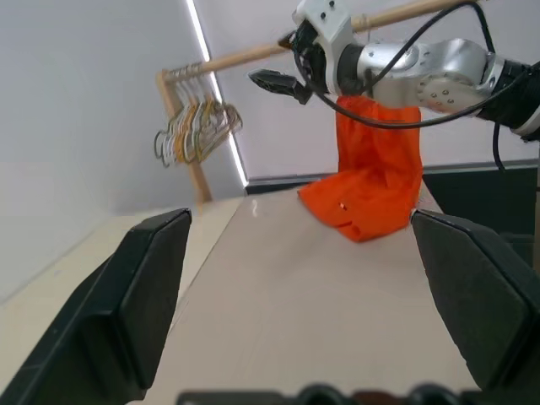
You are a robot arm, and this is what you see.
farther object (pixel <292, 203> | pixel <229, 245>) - pixel <292, 203>
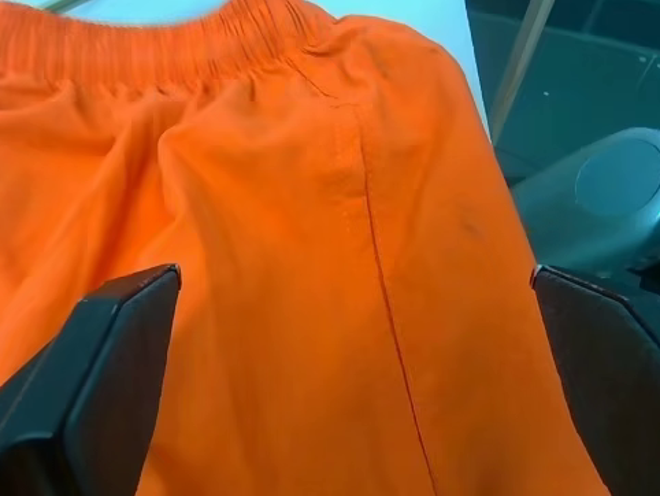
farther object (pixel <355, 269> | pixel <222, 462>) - pixel <355, 269>
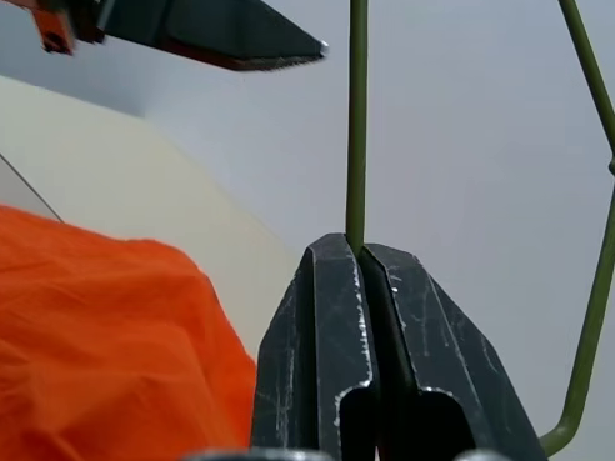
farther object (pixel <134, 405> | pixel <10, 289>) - pixel <10, 289>
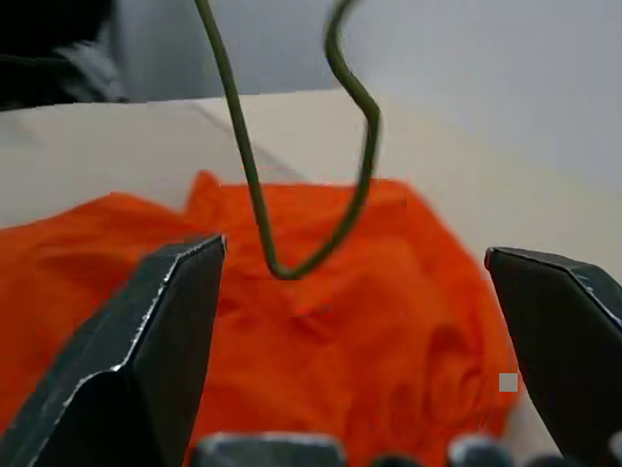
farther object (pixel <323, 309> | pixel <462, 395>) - pixel <323, 309>
